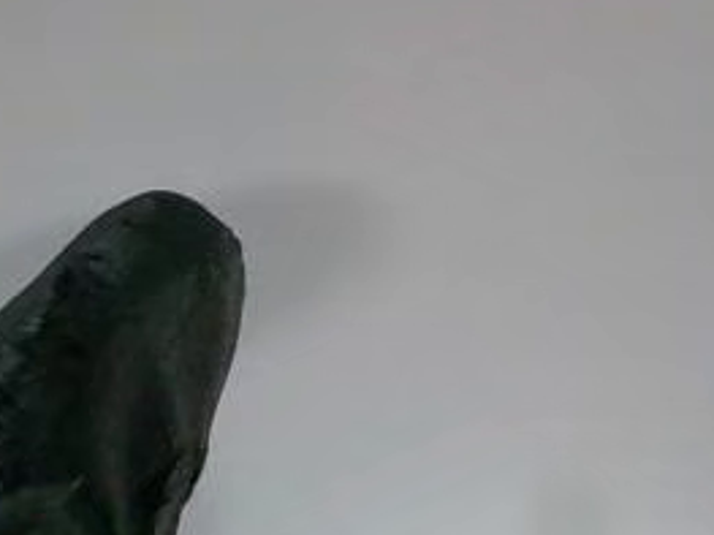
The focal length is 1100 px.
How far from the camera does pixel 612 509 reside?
0.782ft

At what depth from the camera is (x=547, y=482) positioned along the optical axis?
24.9 centimetres

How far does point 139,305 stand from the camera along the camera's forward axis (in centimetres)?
8.4

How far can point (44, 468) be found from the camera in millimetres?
71

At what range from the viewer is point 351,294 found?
32.1 cm

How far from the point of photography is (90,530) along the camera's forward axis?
7.5 cm

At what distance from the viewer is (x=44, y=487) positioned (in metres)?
0.07

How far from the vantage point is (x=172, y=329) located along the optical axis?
0.09 metres

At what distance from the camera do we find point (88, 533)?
0.07 metres
